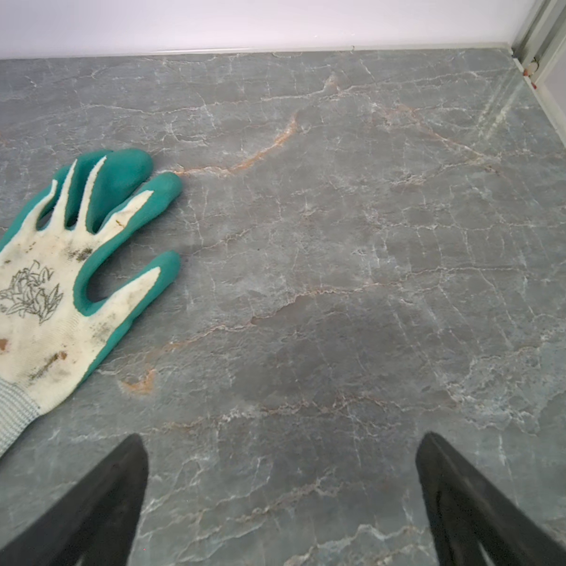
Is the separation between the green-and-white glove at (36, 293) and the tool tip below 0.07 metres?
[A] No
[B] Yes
A

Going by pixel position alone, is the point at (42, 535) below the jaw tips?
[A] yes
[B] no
A

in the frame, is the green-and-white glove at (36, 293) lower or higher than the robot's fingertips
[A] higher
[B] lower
A

